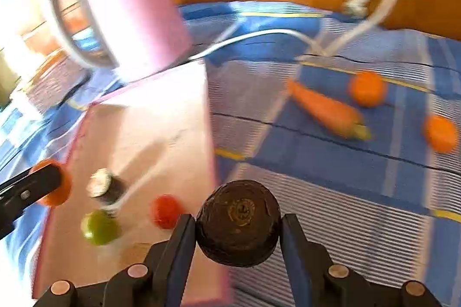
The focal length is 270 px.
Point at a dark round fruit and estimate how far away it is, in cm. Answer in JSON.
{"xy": [239, 221], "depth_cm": 11.1}
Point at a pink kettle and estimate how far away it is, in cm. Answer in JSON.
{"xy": [140, 32], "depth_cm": 34.0}
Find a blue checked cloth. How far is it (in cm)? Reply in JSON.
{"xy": [399, 211], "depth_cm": 18.0}
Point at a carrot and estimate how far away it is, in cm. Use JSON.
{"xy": [335, 115], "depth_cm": 23.5}
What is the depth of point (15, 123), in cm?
54.6
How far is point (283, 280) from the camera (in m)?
0.168
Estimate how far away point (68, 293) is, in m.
0.058
